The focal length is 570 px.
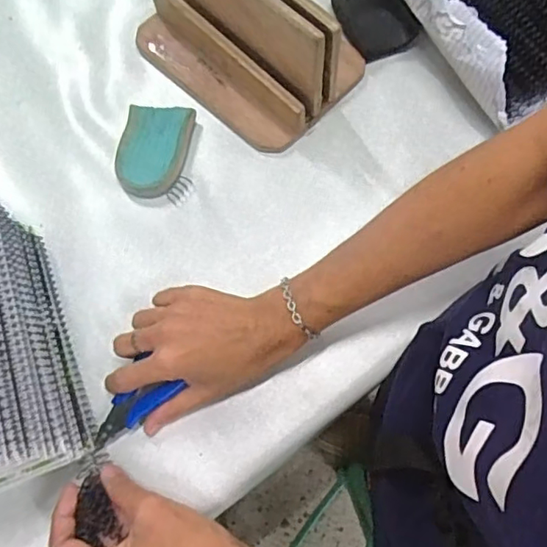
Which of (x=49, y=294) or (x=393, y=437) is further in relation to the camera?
(x=49, y=294)

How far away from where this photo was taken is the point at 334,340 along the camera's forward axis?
0.48 meters

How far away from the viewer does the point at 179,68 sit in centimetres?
54.8

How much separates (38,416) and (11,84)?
33.8 cm

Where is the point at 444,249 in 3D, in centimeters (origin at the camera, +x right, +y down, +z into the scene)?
(11.3, -1.6, 37.1)

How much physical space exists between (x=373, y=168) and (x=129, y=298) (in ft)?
0.81

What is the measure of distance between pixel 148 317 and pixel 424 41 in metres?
0.37

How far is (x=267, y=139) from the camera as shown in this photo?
52.3 cm

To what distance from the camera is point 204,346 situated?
0.42 metres

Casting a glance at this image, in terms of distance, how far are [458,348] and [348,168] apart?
22.5 centimetres

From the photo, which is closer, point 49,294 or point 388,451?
point 388,451

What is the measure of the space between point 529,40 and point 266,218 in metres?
0.29

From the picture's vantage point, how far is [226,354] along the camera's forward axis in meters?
0.43

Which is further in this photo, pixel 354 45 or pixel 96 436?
pixel 354 45

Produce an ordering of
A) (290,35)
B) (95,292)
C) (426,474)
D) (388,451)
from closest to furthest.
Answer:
(426,474)
(388,451)
(290,35)
(95,292)

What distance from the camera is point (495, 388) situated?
29.9 cm

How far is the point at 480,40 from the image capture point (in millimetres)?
471

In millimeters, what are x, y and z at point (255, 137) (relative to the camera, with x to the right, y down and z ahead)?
(-17, -127, 528)

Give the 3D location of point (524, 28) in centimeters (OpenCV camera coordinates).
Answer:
(22.9, -22.3, 49.8)

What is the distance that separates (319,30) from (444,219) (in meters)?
0.18

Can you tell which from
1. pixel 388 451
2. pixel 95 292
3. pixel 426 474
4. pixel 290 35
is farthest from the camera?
pixel 95 292

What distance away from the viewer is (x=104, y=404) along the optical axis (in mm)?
472

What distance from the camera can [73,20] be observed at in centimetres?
57.1
